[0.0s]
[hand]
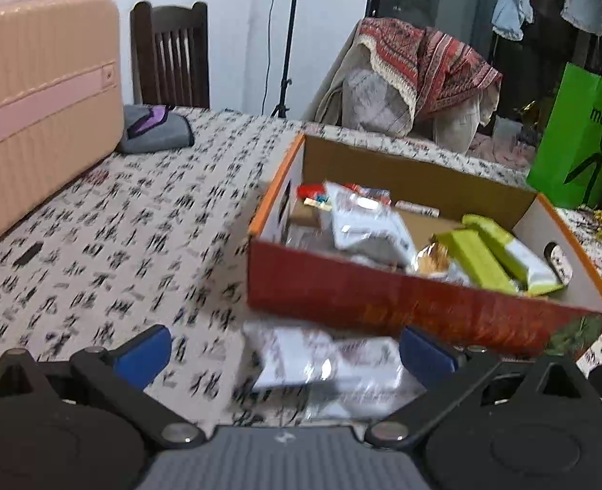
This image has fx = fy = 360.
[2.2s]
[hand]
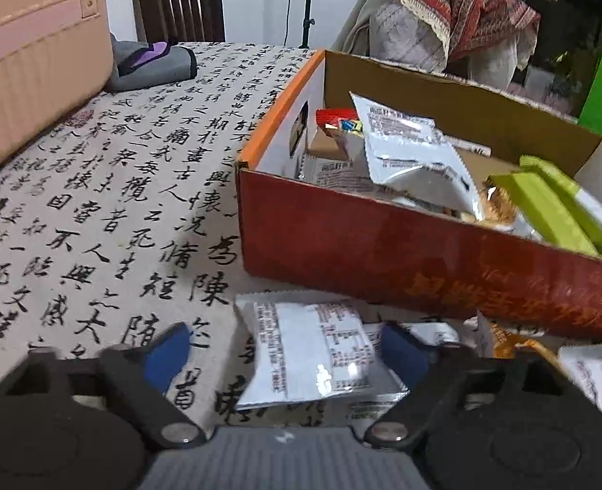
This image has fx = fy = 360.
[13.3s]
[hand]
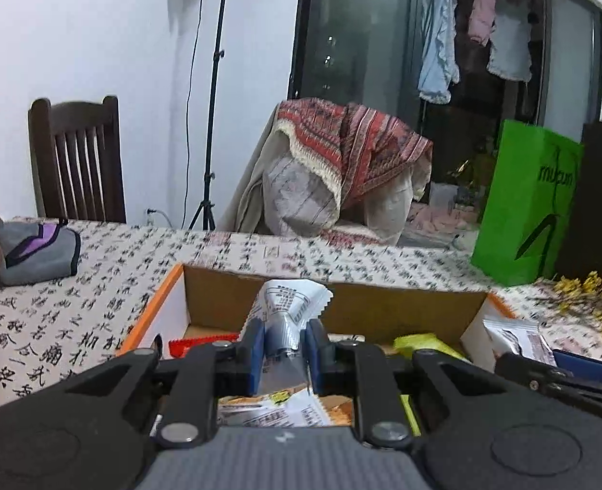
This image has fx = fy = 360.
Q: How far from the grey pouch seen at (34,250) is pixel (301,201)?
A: The direct distance between pixel (301,201) and the grey pouch seen at (34,250) works out to 750 mm.
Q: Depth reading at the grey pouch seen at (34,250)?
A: The photo places the grey pouch seen at (34,250) at a depth of 401 mm.
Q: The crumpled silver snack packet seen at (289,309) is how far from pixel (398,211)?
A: Measured point to point, pixel (398,211) and the crumpled silver snack packet seen at (289,309) are 1142 mm apart.
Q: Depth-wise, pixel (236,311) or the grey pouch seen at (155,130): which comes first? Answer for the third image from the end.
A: Of the two, pixel (236,311) and the grey pouch seen at (155,130), the one nearest the camera is pixel (236,311).
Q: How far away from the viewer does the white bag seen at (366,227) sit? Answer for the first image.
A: From the lens, the white bag seen at (366,227) is about 262 mm away.
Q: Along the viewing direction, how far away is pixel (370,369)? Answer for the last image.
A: The z-distance from the camera to pixel (370,369) is 86 mm.
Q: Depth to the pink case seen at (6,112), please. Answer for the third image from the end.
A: The camera sees the pink case seen at (6,112) at a depth of 236 mm.
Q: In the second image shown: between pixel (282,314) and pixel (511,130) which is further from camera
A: Of pixel (282,314) and pixel (511,130), the more distant from the viewpoint is pixel (511,130).
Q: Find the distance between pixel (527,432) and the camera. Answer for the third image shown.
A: The range from the camera to pixel (527,432) is 52 mm.
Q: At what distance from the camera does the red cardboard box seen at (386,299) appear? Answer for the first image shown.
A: Looking through the camera, the red cardboard box seen at (386,299) is about 242 mm away.
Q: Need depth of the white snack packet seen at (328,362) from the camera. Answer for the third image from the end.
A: In camera coordinates, the white snack packet seen at (328,362) has a depth of 212 mm.
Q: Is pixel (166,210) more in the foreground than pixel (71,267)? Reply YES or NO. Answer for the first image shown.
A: NO.
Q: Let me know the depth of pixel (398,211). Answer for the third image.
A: Seen from the camera, pixel (398,211) lies at a depth of 1230 mm.
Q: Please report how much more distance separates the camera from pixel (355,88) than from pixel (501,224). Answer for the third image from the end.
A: Behind pixel (501,224), at a greater camera distance, sits pixel (355,88), by 633 mm.
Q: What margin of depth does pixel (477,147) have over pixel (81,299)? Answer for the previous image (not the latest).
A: The depth offset of pixel (477,147) relative to pixel (81,299) is 159 mm.
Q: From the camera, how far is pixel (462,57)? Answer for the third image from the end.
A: The distance from the camera to pixel (462,57) is 975 mm.
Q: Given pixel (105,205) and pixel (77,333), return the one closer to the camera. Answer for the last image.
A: The nearer to the camera, of pixel (105,205) and pixel (77,333), is pixel (77,333).
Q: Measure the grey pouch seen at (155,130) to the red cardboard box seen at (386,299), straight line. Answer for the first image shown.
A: A straight line from the grey pouch seen at (155,130) to the red cardboard box seen at (386,299) would be 447 mm long.
